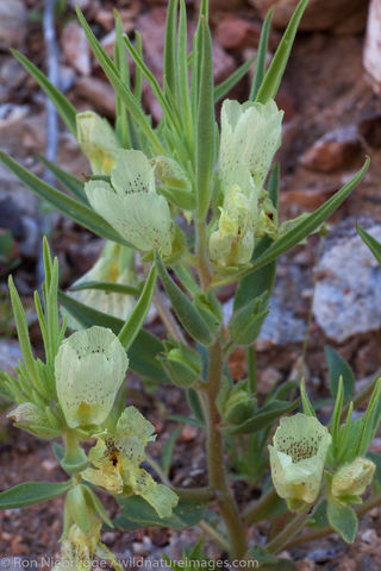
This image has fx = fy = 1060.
How much distance separates the camera from the small rock located at 333,151?
[A] 53.5 centimeters
[B] 26.5 centimeters
=> [A]
Let me know the depth of the green stem located at 218,459.
[A] 35.3 centimeters
[B] 17.7 centimeters
=> [A]
The spot at pixel 2,213 or the narrow green leaf located at 205,126: which one is nearer the camera?
[A] the spot at pixel 2,213
[B] the narrow green leaf located at 205,126
=> [B]
The spot at pixel 289,167 is how far from the camera?
[A] 120.5 centimeters
[B] 55.6 centimeters
[C] 25.6 centimeters
=> [B]
Guess how far the spot at pixel 295,484 is from the lens.
[A] 28.0 centimeters
[B] 19.1 centimeters
=> [A]
How far off is the spot at pixel 323,112 from whoever took this picture?
[A] 56.7 centimeters
[B] 19.9 centimeters
[C] 33.6 centimeters
=> [A]
What's the straight distance from the small rock located at 333,151 over to the green stem located at 218,459?
[A] 23.0 centimeters
[B] 14.0 centimeters
=> [A]
